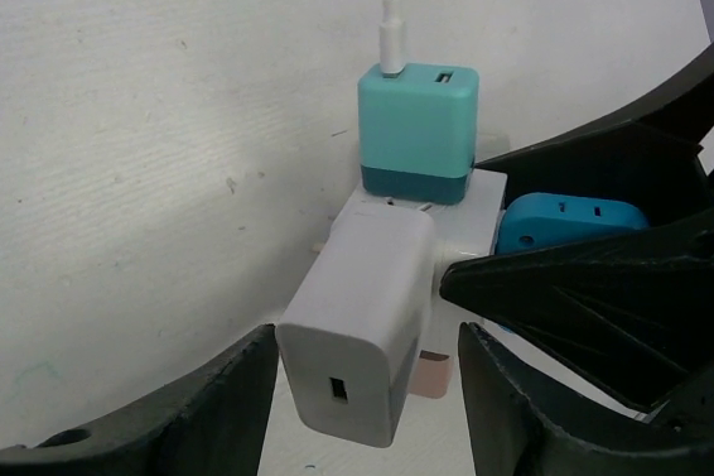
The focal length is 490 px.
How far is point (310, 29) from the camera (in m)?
0.247
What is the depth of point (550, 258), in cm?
15.1
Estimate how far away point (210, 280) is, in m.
0.220
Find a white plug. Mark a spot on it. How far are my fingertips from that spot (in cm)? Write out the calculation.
Where the fingertips would meet: pixel (369, 333), depth: about 14.8 cm
White plug: pixel (353, 323), depth: about 12.3 cm
Forward = object depth - fingertip depth = 12.3 - 14.8 = -2.5 cm
Right of the fingertips: about -0.3 cm
Down from the fingertips: about -0.6 cm
Total distance = sqrt(forward^2 + right^2 + down^2) = sqrt((-2.5)^2 + (-0.3)^2 + (-0.6)^2) = 2.6 cm
